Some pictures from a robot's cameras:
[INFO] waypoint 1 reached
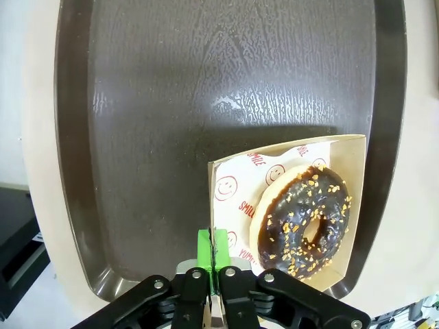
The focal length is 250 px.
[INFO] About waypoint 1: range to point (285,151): 16.9 cm
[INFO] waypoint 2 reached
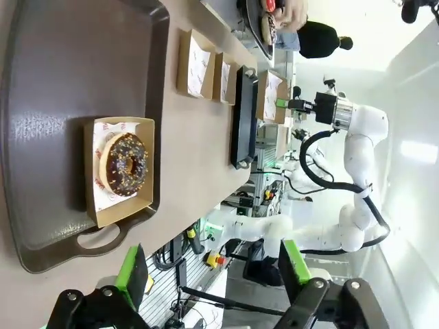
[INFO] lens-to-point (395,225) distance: 285.9 cm
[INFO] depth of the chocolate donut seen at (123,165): 33.2 cm
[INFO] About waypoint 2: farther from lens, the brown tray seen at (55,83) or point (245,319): point (245,319)
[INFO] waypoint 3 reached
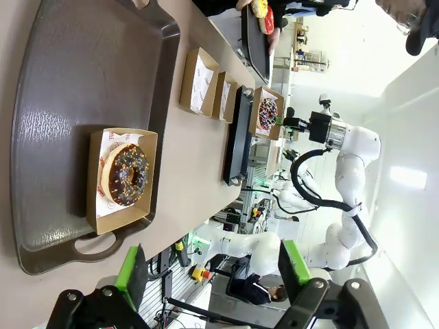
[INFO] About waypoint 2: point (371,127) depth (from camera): 62.3 cm
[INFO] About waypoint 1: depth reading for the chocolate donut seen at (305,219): 16.4 cm
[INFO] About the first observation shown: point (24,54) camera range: 16.9 cm
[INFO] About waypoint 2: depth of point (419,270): 190.8 cm
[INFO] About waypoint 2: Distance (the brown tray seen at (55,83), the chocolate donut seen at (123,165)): 14.8 cm
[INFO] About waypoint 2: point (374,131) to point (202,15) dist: 57.9 cm
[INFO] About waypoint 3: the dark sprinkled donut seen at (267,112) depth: 70.2 cm
